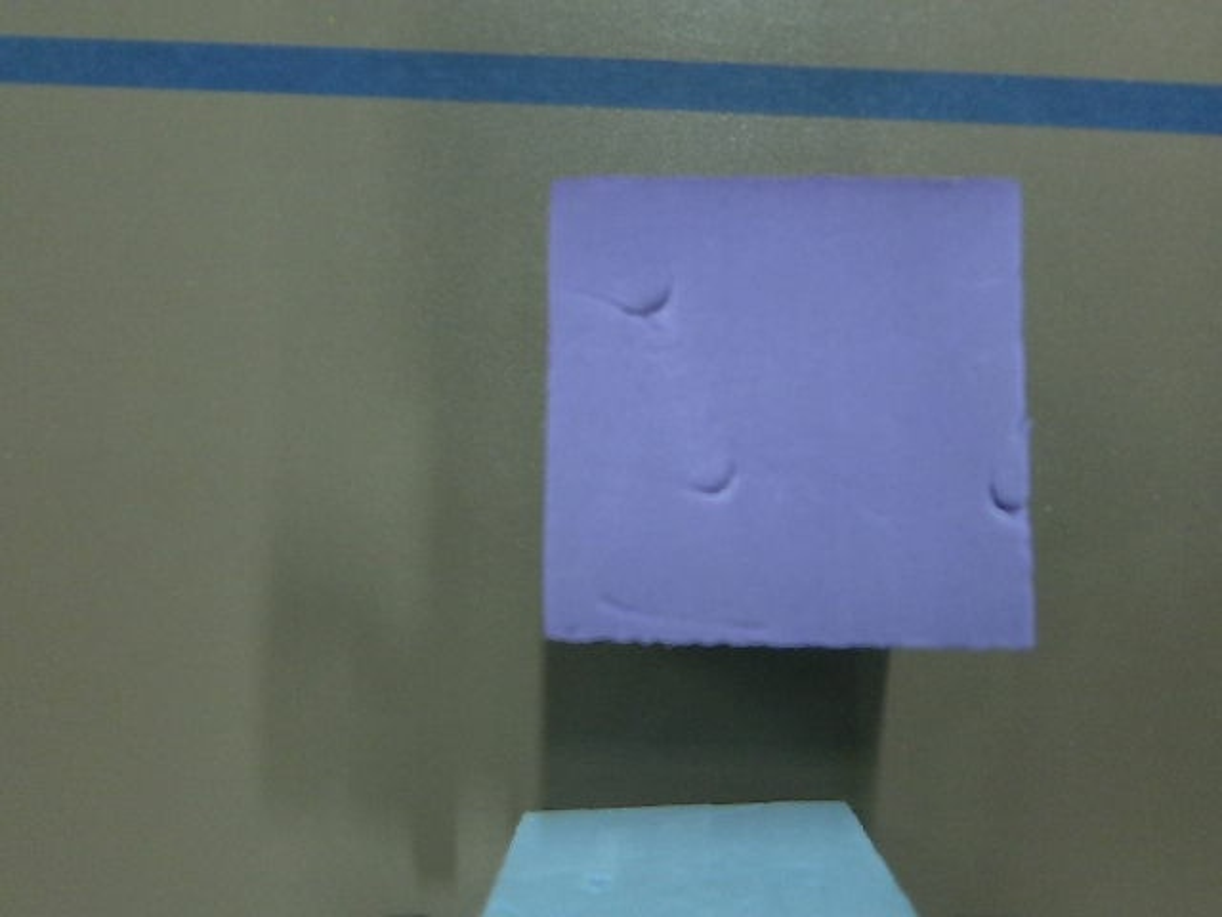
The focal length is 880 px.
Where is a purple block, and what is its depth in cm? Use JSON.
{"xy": [787, 411], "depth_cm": 11.2}
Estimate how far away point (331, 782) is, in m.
0.171
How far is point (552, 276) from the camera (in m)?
0.114
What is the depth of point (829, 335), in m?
0.112
